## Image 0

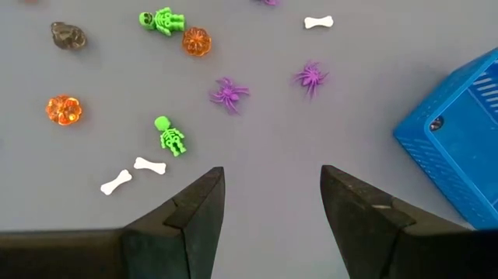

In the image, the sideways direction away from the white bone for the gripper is right.
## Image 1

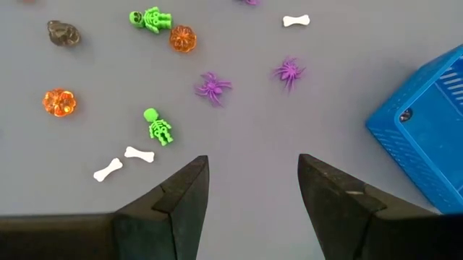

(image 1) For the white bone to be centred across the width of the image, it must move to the right.
